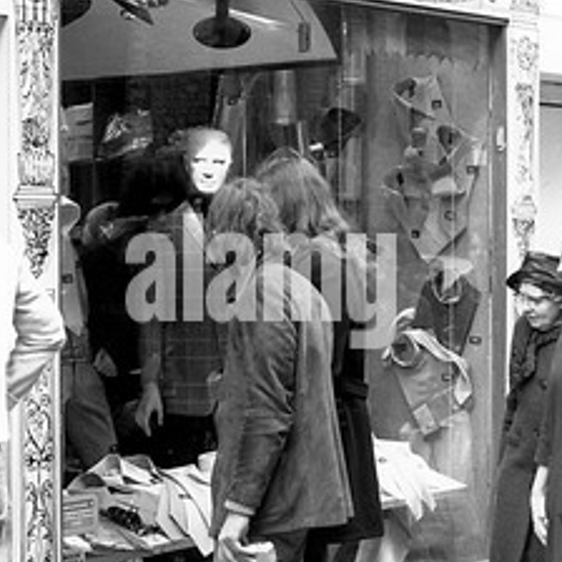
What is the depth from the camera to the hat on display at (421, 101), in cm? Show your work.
Opposite edges: (394, 98), (445, 98)
Physical span across the line of sight: about 21.4 cm
Span in the image = 445 - 394 = 51 px
Focal length: about 1890 px
Distance from the camera = focal length * physical span / span in the image = 1890 * 21.4 / 51 = 793.1 cm
